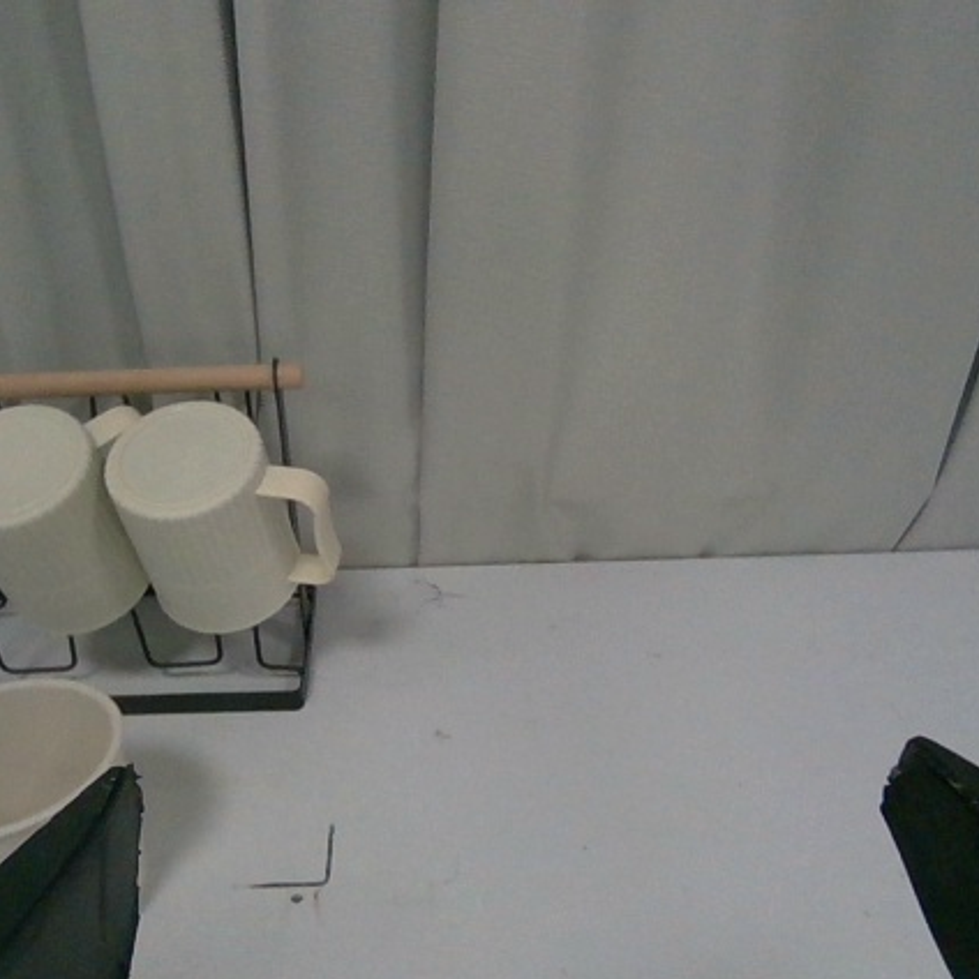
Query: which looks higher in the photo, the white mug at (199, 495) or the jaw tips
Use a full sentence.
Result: The white mug at (199, 495) is higher in the photo.
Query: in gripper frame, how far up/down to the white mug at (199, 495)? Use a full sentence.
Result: In the end effector's frame, the vertical correction needed to align with the white mug at (199, 495) is 110 mm down.
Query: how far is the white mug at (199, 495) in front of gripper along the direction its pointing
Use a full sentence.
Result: The along-axis distance from the fingertips to the white mug at (199, 495) works out to 299 mm.
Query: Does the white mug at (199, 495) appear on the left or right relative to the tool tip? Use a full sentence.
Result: To reach the white mug at (199, 495), the hand has to go left.
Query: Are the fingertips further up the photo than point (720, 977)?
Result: Yes.
